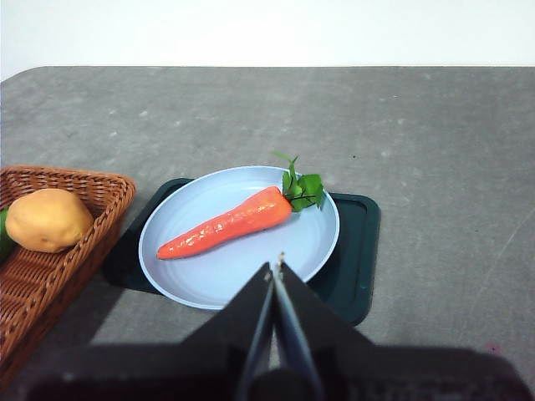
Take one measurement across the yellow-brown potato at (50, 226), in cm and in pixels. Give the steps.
Real size ~ 6.5 cm
Edge pixels: (34, 191), (62, 251)
Size in the image = sqrt((62 - 34)**2 + (251 - 191)**2) = 66 px
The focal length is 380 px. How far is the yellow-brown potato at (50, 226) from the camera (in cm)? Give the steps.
Depth = focal length * real size / size in the image = 380 * 6.5 / 66 = 37.4 cm
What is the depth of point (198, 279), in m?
0.35
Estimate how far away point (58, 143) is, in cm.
60.1
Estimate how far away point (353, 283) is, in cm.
33.8
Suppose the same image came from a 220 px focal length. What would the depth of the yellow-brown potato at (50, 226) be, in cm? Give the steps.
Depth = focal length * real size / size in the image = 220 * 6.5 / 66 = 21.7 cm
